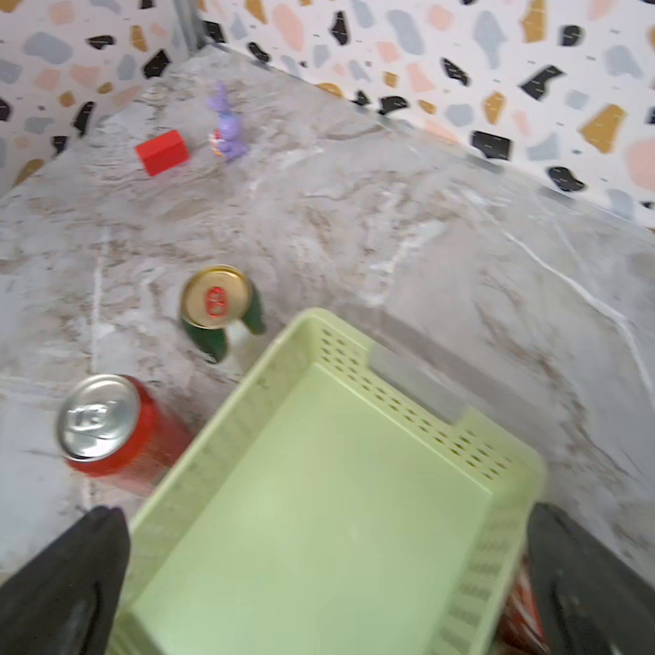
Sideways move to line up with the dark green can @ (x=221, y=300), please. A rough figure will do. Tell me briefly.
My estimate is 3 inches to the left.
How far sideways must you move the gripper to be aligned with the red can @ (x=121, y=438)? A rough figure will do. Tell me briefly.
Maybe 5 inches to the left.
Please report the distance between the fingertips and the pale green basket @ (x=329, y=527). A rough figure will do. Tell me briefly.
I estimate 11 inches.
